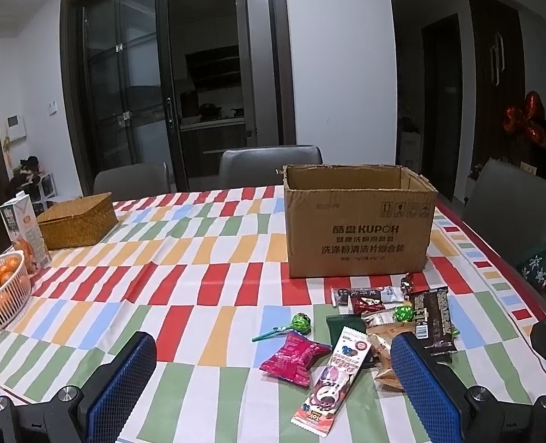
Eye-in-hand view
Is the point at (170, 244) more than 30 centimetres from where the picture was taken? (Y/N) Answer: Y
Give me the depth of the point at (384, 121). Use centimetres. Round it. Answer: 149 centimetres
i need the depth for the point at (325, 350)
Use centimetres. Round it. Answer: 30 centimetres
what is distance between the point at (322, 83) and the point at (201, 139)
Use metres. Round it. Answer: 2.36 metres
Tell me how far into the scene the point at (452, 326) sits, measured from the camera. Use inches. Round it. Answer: 12 inches
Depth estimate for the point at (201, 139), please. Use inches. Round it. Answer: 136 inches
